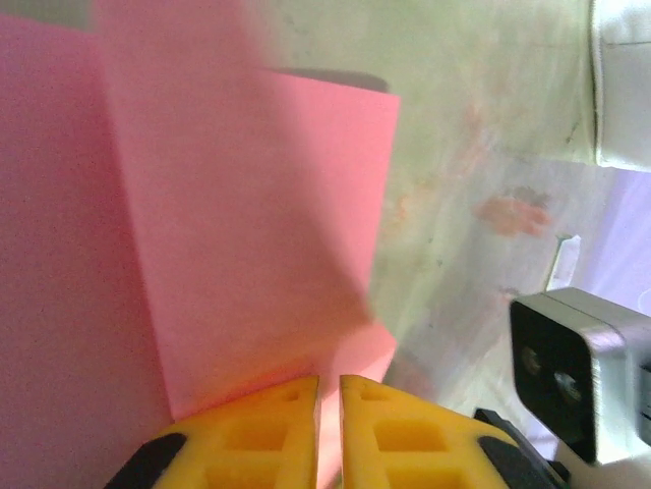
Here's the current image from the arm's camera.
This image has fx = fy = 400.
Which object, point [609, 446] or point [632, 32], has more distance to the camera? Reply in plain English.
The farther one is point [632, 32].

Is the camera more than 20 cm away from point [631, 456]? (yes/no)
no

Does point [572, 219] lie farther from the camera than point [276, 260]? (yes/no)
yes

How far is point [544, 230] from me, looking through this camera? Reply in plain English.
Estimated at 28.3 cm.

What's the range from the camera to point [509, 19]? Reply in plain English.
Depth: 13.9 cm.

